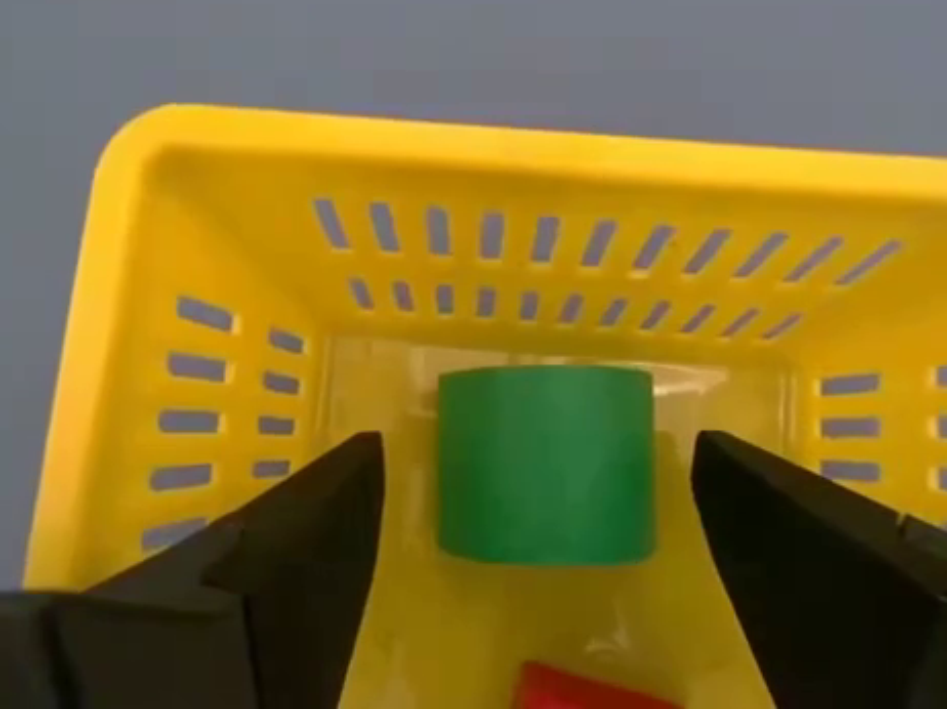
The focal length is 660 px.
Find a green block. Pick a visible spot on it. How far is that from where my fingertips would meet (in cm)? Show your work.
Where the fingertips would meet: pixel (536, 456), depth ≈ 10.9 cm
Green block: pixel (546, 464), depth ≈ 9.6 cm
Forward = object depth − fingertip depth = 9.6 − 10.9 = -1.3 cm
Right of the fingertips ≈ 0.0 cm
Down from the fingertips ≈ -0.1 cm
Straight-line distance = √(forward² + right² + down²) = √((-1.3)² + 0.0² + (-0.1)²) = 1.3 cm
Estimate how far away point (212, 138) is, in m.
0.068
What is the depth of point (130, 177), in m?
0.068
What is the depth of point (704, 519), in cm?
10.2
